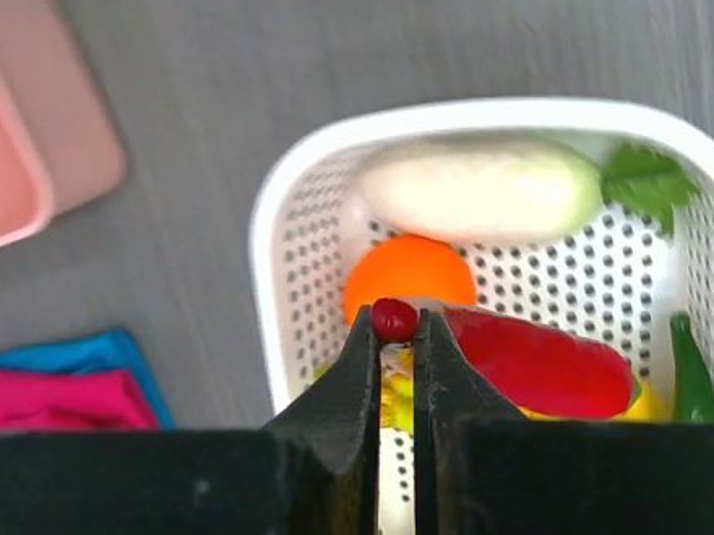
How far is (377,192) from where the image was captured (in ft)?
1.123

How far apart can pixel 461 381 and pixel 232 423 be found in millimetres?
419

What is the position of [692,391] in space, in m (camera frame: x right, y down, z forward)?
(0.167, 0.062, 0.305)

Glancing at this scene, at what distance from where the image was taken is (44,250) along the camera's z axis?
49.0cm

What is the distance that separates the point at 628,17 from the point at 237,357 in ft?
1.101

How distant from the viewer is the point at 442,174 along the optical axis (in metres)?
0.320

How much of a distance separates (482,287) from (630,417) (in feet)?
0.365

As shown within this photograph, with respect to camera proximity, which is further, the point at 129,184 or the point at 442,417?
the point at 129,184

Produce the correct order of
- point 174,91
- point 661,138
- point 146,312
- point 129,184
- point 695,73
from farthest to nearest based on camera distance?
point 146,312 > point 129,184 > point 174,91 > point 695,73 > point 661,138

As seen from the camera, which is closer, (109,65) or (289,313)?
(289,313)

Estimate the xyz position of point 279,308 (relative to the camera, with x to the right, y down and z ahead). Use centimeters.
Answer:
(-4.0, 2.1, 34.1)

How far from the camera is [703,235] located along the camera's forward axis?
296 millimetres

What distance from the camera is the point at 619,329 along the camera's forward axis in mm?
367

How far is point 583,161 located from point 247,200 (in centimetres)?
21.6

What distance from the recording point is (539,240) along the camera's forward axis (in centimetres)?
31.9

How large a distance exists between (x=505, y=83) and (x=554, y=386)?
0.653ft

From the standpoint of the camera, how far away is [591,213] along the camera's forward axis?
313 mm

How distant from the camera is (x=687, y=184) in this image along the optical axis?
0.914 feet

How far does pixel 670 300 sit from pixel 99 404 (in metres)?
0.388

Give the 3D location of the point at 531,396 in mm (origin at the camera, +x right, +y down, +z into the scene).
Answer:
(56, 41, 201)

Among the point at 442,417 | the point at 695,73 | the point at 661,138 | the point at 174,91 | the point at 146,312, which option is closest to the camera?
the point at 442,417

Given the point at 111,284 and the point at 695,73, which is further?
the point at 111,284

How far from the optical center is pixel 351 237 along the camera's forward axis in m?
0.393
